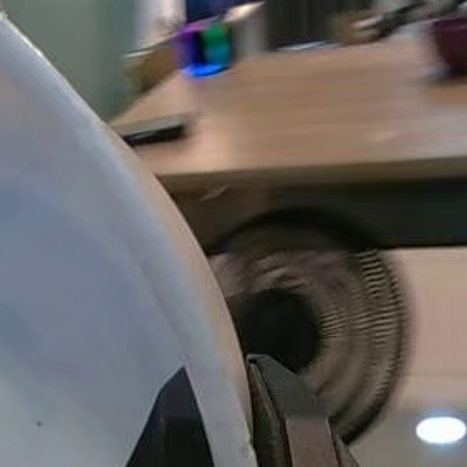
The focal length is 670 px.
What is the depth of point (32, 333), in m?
0.139
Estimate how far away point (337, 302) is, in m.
0.804
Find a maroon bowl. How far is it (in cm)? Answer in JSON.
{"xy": [466, 35], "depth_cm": 81.7}
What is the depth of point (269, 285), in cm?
80.7
